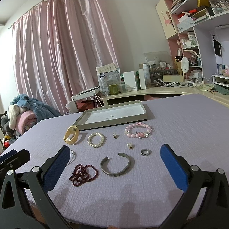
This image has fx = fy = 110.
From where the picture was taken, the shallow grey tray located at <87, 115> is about 23 inches away.
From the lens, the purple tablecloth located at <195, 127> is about 11 inches away.
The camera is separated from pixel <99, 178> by 8 inches.
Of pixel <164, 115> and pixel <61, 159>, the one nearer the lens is pixel <61, 159>.
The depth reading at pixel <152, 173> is 7 inches.
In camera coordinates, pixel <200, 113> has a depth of 13 inches.
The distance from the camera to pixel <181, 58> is 37 inches.
